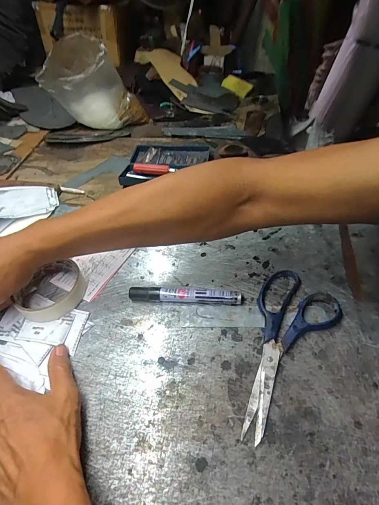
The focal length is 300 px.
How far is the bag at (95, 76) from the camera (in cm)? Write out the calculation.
Opposite edges: (61, 37), (118, 129)
Real span ≈ 24.6 cm
Span in pixels = √((118 - 61)² + (129 - 37)²) = 108 px
Distance = focal length · real span / span in pixels = 300 · 24.6 / 108 = 68.3 cm
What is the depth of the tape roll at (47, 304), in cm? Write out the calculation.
Opposite edges: (24, 317), (77, 265)
Real span ≈ 9.5 cm
Span in pixels = √((77 - 24)² + (317 - 265)²) = 74 px
Distance = focal length · real span / span in pixels = 300 · 9.5 / 74 = 38.5 cm
